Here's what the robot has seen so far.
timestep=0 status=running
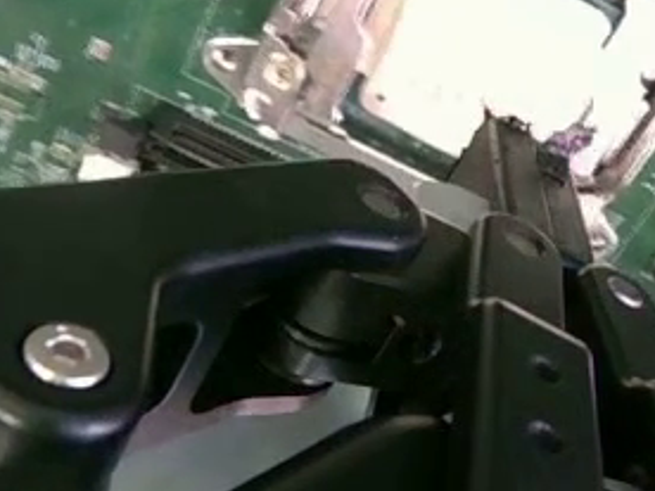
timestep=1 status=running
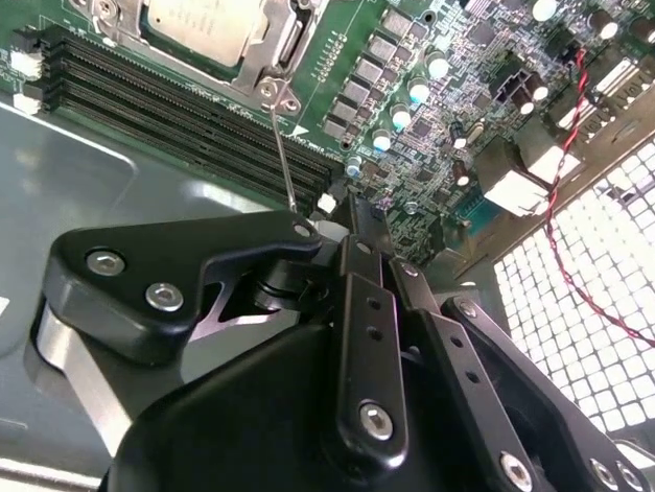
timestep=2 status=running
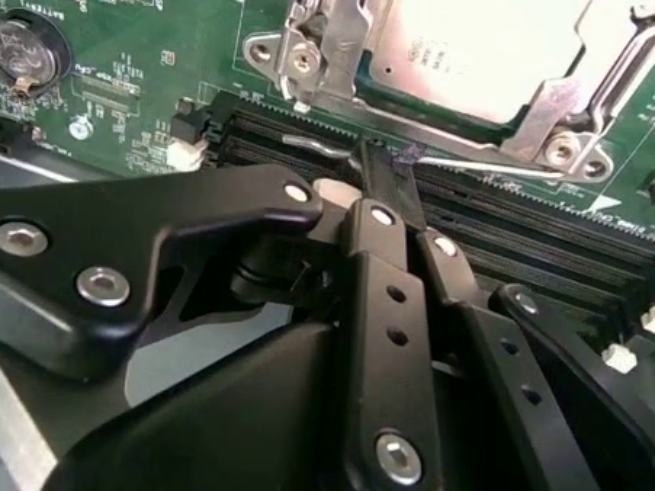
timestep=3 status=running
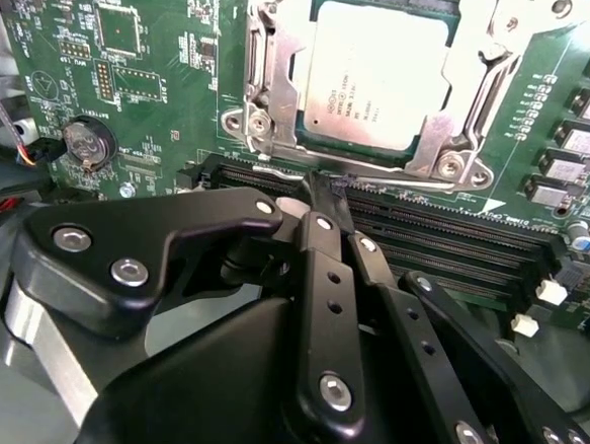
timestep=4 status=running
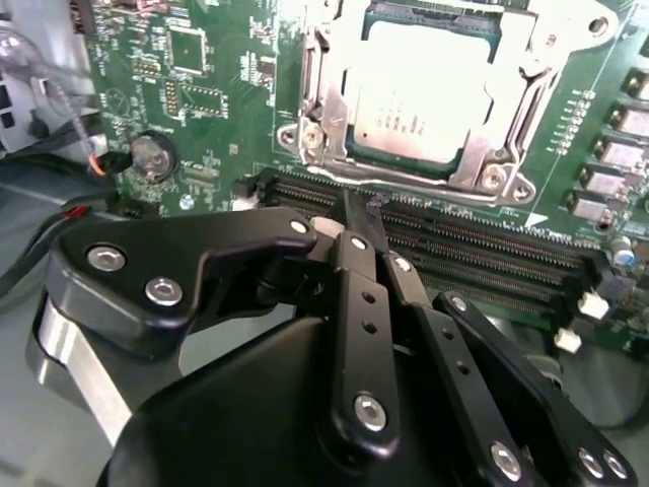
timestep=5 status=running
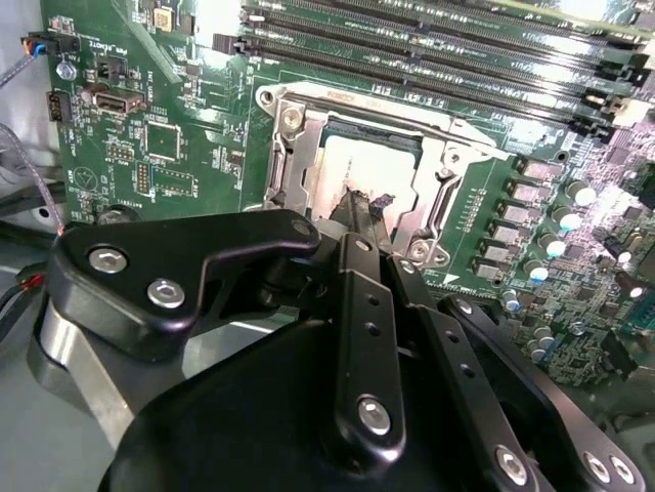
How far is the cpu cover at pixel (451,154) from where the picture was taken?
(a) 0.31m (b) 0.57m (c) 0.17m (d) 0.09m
c

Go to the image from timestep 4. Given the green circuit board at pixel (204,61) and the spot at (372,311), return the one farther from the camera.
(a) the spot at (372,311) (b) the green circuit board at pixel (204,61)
b

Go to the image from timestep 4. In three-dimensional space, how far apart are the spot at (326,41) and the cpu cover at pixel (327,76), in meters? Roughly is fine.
0.01m

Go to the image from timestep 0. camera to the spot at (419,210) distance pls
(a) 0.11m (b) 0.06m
a

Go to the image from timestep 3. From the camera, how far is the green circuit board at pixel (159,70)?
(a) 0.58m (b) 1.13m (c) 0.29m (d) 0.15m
d

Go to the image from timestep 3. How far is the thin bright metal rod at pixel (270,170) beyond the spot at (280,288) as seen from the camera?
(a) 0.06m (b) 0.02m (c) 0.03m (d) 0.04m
a

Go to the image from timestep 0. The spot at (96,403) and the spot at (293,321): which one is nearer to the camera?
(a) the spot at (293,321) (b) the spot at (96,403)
b

